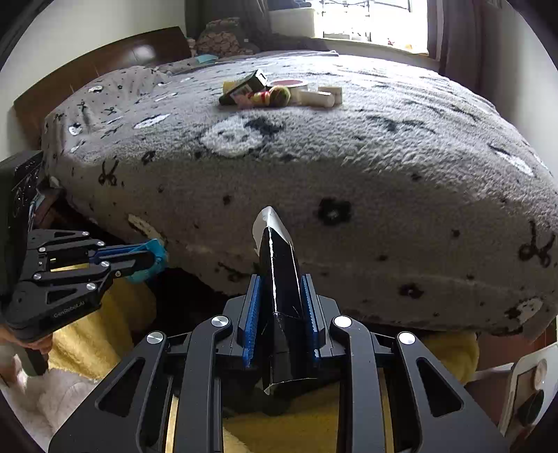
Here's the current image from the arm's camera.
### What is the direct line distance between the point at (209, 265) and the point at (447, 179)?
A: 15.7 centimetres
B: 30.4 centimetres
B

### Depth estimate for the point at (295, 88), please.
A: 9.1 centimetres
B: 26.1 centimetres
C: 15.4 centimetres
B

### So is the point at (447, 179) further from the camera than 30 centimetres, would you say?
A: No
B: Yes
A

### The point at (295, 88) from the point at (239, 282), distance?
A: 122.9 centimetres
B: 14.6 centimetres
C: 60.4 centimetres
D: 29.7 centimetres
D

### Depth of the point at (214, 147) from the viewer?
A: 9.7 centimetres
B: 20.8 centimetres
B

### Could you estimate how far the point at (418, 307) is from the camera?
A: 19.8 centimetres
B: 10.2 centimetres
A

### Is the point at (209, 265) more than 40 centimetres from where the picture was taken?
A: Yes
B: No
B

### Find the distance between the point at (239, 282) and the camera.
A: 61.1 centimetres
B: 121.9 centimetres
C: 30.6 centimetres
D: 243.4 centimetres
C

